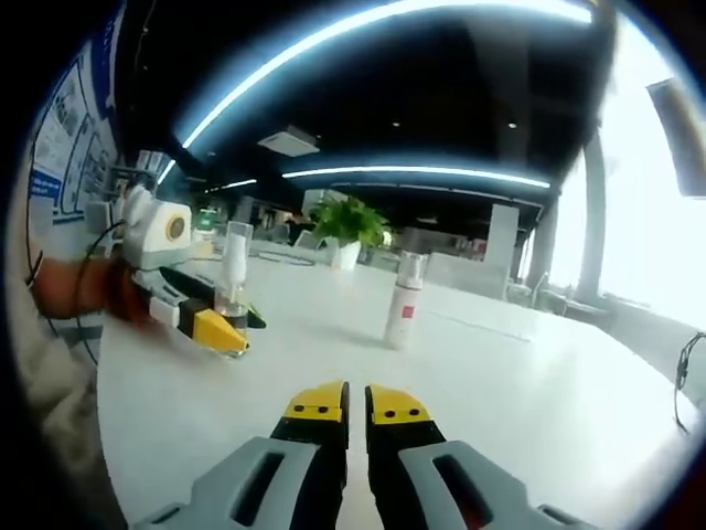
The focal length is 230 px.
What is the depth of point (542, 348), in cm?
34.8
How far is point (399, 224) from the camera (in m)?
5.096
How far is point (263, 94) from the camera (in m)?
2.251
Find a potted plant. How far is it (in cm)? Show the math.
Pixel: (346, 223)
Edge pixels: (323, 201), (360, 245)
Size in the image = sqrt((360 - 323)^2 + (245 - 201)^2) = 57 px
Actual size: about 24.1 cm
Depth = focal length * actual size / size in the image = 230 * 24.1 / 57 = 97.2 cm
